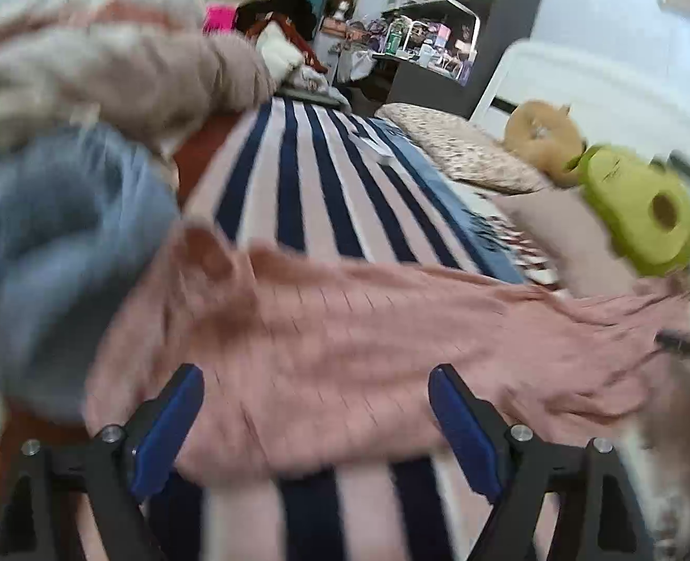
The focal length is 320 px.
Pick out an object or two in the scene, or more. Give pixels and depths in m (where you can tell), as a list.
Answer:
- patterned pillow (460, 142): 0.782 m
- navy-and-white striped cover (298, 188): 0.441 m
- green avocado-shaped plush (642, 210)

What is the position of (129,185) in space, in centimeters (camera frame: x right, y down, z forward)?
(-10.8, -4.8, 12.9)

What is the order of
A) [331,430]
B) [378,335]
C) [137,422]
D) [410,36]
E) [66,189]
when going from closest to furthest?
1. [137,422]
2. [66,189]
3. [331,430]
4. [378,335]
5. [410,36]

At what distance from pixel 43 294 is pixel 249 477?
0.135 metres

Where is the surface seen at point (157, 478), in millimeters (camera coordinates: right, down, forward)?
(-47, 51, 60)

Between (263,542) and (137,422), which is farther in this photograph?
(263,542)

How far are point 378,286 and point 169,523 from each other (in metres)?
0.237

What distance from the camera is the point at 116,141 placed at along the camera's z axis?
0.147 m

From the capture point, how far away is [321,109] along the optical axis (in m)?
0.967

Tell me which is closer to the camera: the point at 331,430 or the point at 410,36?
the point at 331,430

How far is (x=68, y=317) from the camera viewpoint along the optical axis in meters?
0.104

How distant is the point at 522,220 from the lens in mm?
592

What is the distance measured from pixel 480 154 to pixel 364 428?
79.3cm

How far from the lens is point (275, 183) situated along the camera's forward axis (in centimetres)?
43.1

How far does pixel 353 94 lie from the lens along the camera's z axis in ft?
5.885

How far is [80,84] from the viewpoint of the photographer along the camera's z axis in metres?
0.245

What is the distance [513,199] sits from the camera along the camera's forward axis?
2.082ft

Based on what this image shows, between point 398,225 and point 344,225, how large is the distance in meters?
0.090
